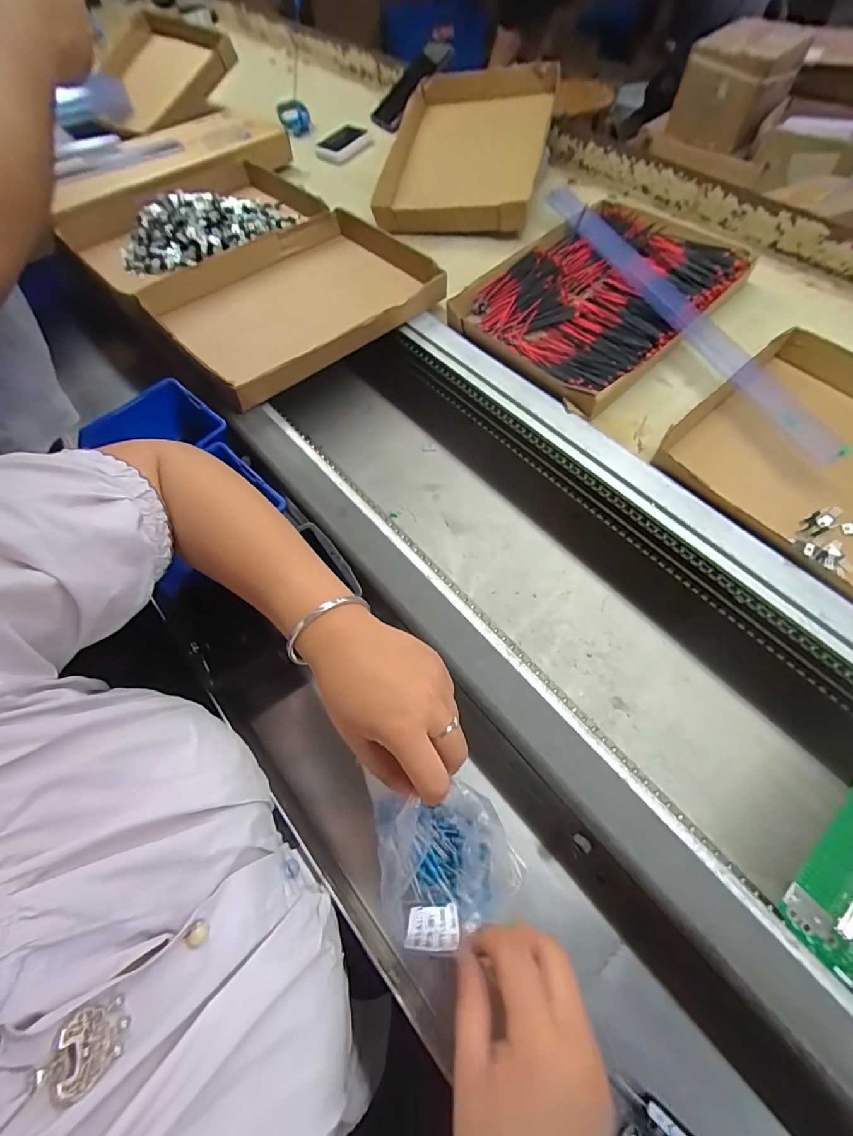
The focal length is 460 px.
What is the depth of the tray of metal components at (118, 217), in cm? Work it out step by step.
Opposite edges: (89, 271), (311, 194)
Actual size ≈ 33.7 cm
Apparent size = √((311 - 89)² + (271 - 194)²) = 235 px
Depth = focal length · actual size / apparent size = 460 · 33.7 / 235 = 66.0 cm
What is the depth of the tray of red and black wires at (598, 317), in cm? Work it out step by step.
Opposite edges: (447, 319), (751, 258)
Actual size ≈ 38.1 cm
Apparent size = √((751 - 447)² + (319 - 258)²) = 310 px
Depth = focal length · actual size / apparent size = 460 · 38.1 / 310 = 56.5 cm
